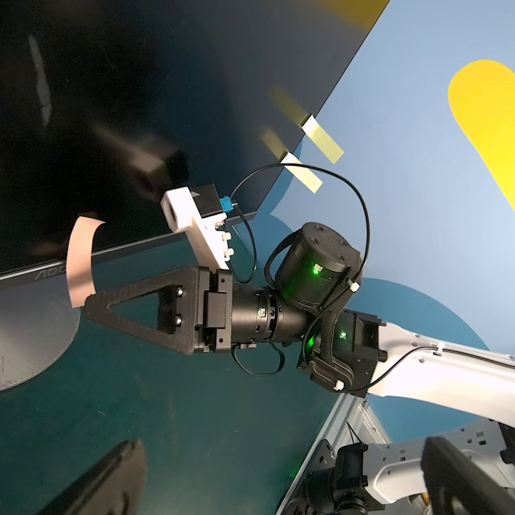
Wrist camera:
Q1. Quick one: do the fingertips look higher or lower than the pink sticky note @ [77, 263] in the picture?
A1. Lower.

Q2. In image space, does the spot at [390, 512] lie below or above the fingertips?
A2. Below.

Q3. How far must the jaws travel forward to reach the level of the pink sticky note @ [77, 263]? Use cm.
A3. 14.7 centimetres.

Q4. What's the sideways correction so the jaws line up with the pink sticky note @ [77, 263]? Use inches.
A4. 6.4 inches left.

